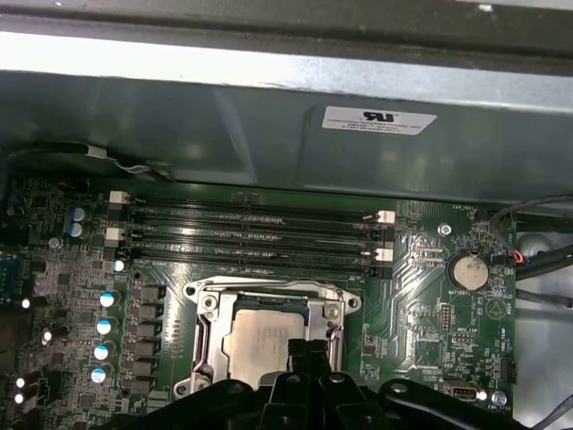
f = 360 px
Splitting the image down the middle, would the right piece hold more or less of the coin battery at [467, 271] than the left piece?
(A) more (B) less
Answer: (A) more
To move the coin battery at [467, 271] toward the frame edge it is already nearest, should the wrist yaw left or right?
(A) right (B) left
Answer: (B) left
